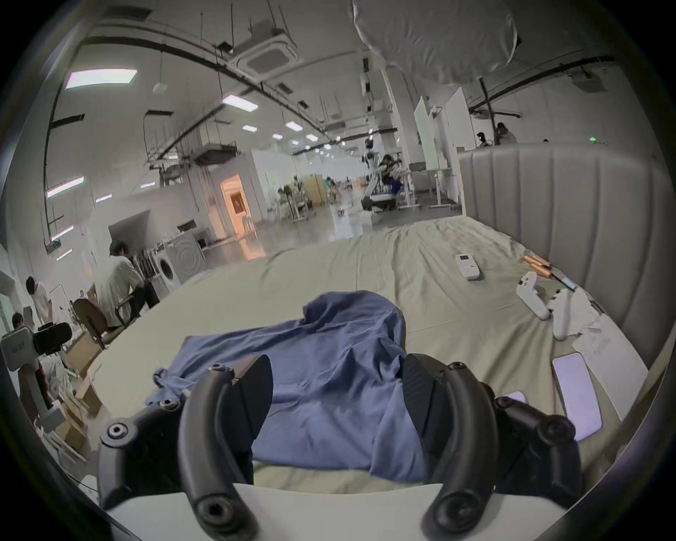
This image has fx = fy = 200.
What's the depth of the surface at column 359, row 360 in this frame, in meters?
0.316 meters
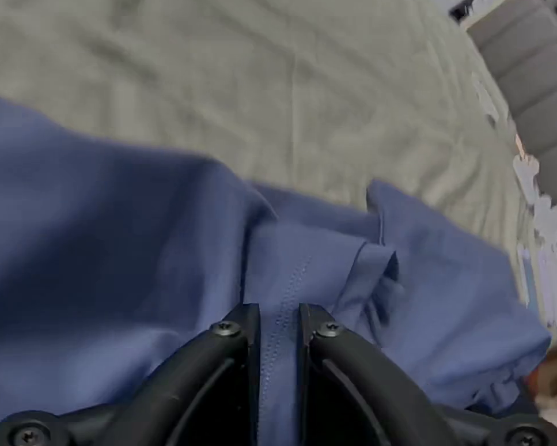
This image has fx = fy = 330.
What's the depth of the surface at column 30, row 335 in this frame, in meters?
0.094 meters
